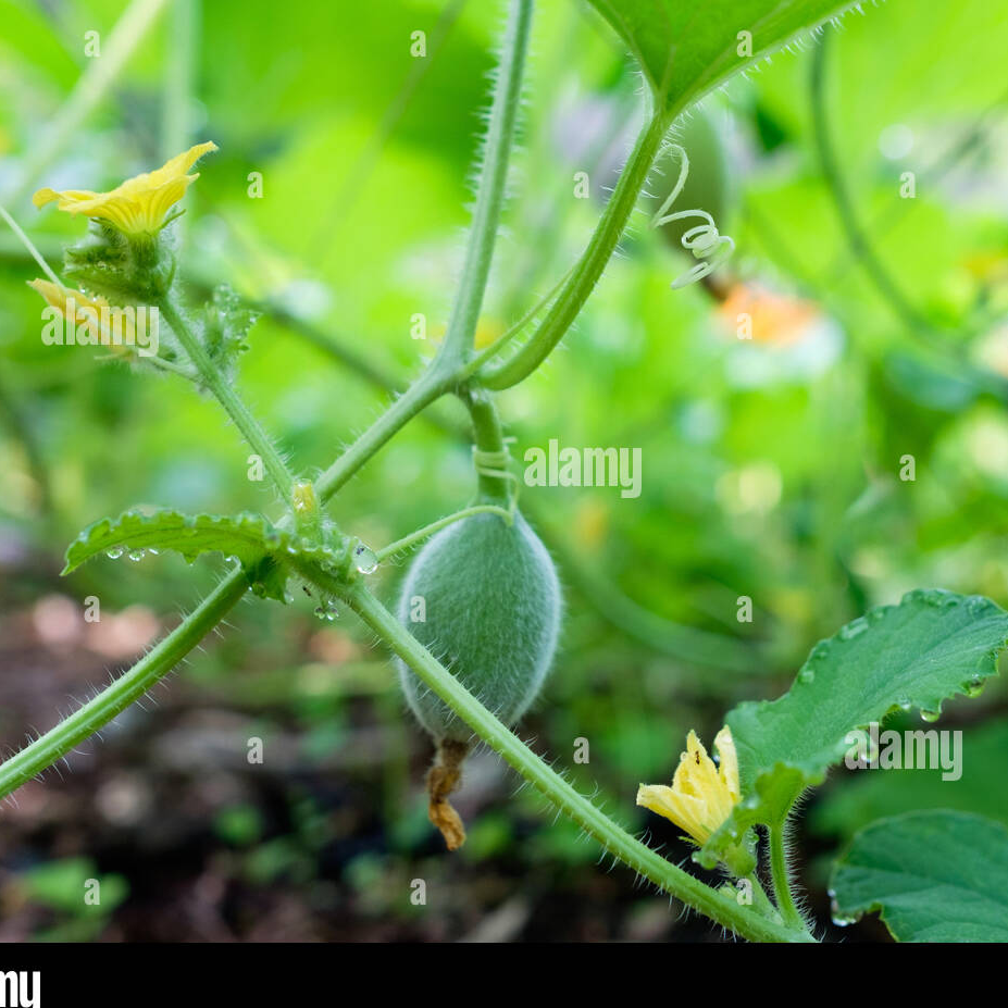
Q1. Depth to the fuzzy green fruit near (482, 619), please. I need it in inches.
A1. Estimated at 11.1 in.

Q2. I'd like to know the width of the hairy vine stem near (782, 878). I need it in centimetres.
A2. roughly 0.3 cm

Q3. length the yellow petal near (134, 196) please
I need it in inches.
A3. My estimate is 1.3 in.

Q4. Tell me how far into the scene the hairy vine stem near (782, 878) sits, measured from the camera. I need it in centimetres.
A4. Looks like 25.8 cm.

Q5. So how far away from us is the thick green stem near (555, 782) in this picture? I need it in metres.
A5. It's about 0.250 m away.

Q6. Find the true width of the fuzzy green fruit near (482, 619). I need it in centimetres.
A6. Somewhere near 3.1 cm.

